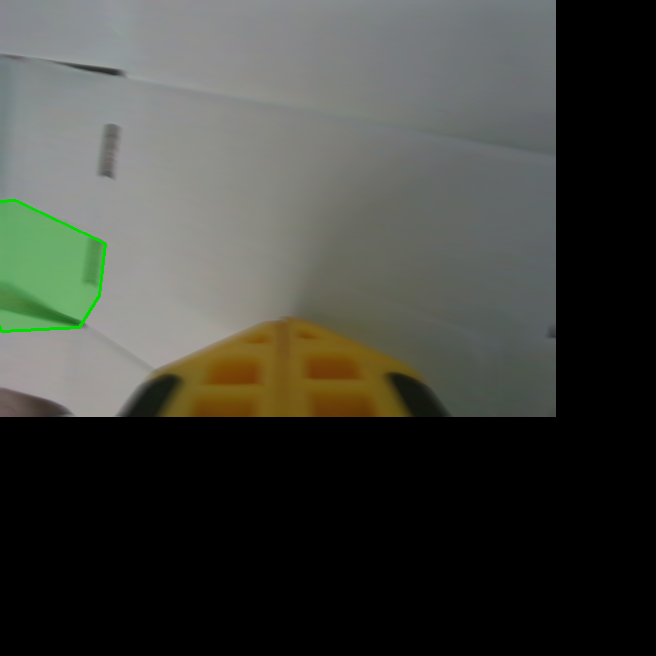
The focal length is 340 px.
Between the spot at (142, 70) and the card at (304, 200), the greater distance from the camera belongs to the spot at (142, 70).
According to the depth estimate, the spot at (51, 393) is 14.4 cm from the camera.
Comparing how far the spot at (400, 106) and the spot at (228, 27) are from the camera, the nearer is the spot at (400, 106).
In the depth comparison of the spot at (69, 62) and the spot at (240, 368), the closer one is the spot at (240, 368).
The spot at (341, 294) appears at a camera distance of 9.3 cm.
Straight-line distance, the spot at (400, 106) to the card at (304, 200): 3.5 cm.
